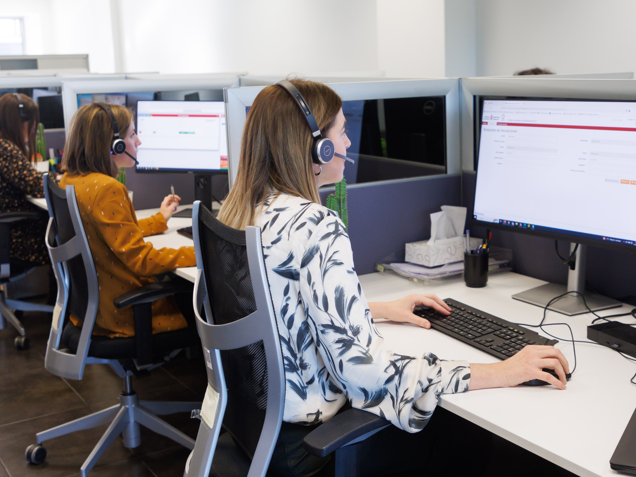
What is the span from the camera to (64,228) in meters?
1.92

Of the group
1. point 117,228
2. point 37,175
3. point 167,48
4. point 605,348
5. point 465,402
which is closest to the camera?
point 465,402

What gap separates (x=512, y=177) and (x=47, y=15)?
38.8 ft

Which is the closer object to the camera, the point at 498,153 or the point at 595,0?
the point at 498,153

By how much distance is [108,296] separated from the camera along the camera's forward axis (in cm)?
196

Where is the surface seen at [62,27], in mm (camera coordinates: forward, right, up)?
(11107, -4444, 3668)

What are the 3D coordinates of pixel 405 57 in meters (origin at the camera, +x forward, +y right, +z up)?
(4.17, 0.57, 1.18)

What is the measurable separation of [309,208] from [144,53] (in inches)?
316

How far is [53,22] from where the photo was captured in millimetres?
11490

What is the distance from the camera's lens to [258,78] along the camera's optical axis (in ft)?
9.01

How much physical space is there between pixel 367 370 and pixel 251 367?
0.21m

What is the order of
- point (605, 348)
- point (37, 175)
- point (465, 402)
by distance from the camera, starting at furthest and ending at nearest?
point (37, 175)
point (605, 348)
point (465, 402)

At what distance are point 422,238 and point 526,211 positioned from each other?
37 cm

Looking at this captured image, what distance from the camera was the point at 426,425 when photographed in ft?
4.00

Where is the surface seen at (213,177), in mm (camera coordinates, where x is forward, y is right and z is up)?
(2828, -462, 269)

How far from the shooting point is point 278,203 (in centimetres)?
117

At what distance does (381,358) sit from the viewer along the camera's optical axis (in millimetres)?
1090

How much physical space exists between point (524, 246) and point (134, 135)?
1444 millimetres

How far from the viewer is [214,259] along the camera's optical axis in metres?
1.16

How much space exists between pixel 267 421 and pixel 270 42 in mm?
5132

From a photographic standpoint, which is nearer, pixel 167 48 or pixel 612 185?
pixel 612 185

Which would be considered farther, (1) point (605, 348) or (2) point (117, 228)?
(2) point (117, 228)

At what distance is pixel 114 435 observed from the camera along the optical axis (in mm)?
2150
